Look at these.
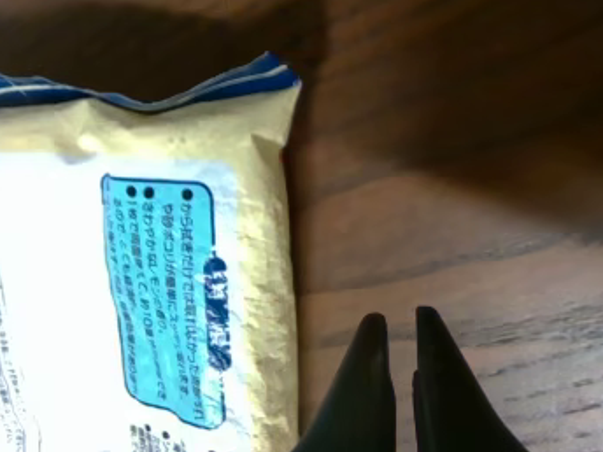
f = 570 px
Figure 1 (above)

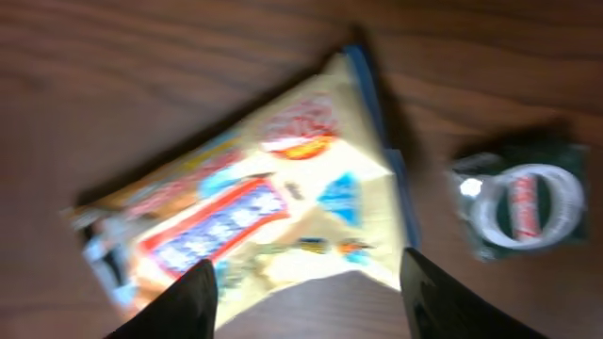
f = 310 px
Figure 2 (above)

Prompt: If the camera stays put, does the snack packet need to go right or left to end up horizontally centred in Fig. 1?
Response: Right

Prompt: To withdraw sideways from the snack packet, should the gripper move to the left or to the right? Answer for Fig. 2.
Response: Left

